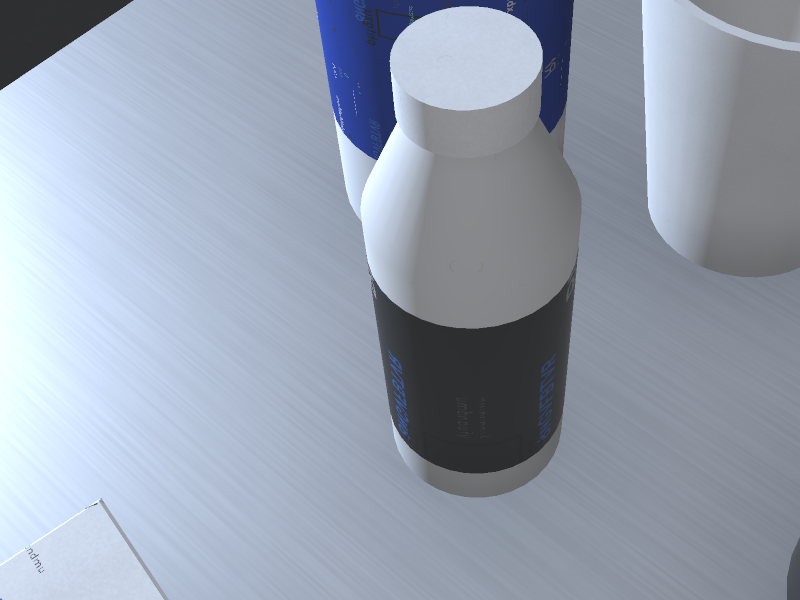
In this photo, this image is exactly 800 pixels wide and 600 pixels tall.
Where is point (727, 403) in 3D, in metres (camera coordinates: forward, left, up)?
(0.332, -0.097, -0.031)

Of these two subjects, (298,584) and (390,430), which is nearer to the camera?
(298,584)

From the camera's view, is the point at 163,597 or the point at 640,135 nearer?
the point at 163,597

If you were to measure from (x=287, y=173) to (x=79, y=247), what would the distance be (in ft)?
0.251

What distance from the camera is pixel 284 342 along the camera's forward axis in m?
0.356

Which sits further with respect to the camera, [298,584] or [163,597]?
[298,584]

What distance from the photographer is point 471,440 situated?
29.3 cm

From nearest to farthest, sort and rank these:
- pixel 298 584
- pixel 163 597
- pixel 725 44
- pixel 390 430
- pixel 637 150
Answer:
pixel 163 597, pixel 725 44, pixel 298 584, pixel 390 430, pixel 637 150

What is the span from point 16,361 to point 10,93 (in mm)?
128

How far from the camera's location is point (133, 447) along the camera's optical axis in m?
0.337

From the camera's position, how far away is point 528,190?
232mm

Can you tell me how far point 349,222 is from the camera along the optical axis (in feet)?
1.259

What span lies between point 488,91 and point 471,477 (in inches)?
5.17

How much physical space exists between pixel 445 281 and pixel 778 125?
0.111m

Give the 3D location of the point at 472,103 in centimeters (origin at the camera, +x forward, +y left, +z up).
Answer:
(21.2, -1.4, 3.7)

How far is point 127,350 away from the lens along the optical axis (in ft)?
1.176

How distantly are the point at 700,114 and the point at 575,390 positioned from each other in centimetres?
9.0

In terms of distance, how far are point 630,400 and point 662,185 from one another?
68 millimetres

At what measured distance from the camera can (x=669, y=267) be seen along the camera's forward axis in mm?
363

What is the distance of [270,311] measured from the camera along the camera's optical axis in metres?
0.364

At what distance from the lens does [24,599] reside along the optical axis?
239mm

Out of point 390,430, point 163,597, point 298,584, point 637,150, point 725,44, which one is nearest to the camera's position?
point 163,597

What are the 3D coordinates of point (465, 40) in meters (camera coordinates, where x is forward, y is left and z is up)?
(0.222, -0.013, 0.052)
